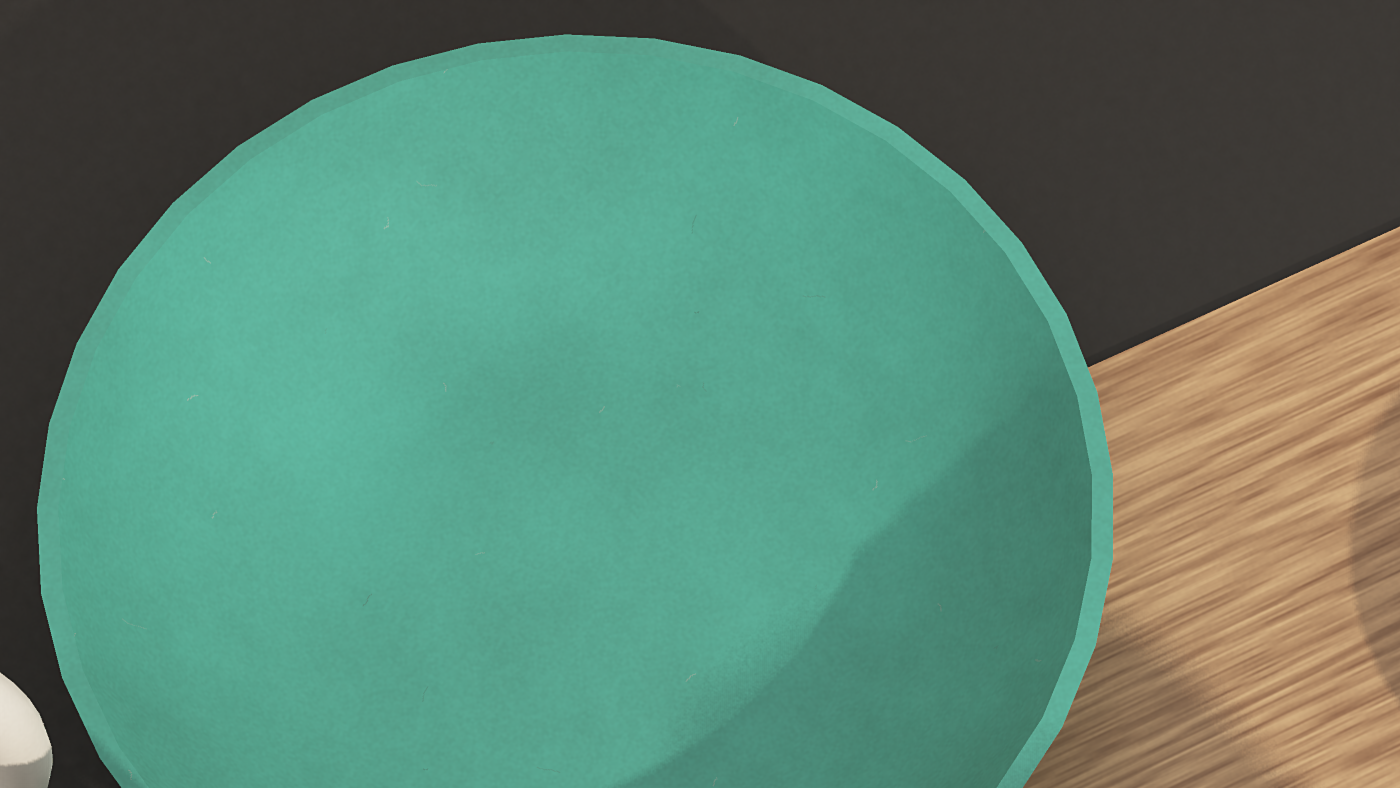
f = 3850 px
1. Depth reading at pixel (346, 410) (metres)?
Roughly 0.580 m from the viewpoint.
2. Depth reading at the bowl located at (576, 448) (metres)?
Roughly 0.579 m from the viewpoint.
3. Depth reading at pixel (492, 410) (metres)?
Roughly 0.582 m from the viewpoint.
4. Depth reading at pixel (859, 181) (metres)?
Roughly 0.576 m from the viewpoint.
5. Depth reading at pixel (869, 380) (metres)?
Roughly 0.578 m from the viewpoint.
6. Depth reading at pixel (925, 708) (metres)?
Roughly 0.551 m from the viewpoint.
7. Is pixel (503, 455) less than 0.3 m away from where the picture was taken? Answer yes or no.
No.
8. Please determine how far apart pixel (503, 455) and the bowl located at (576, 448) are. Use metres.
~0.011 m
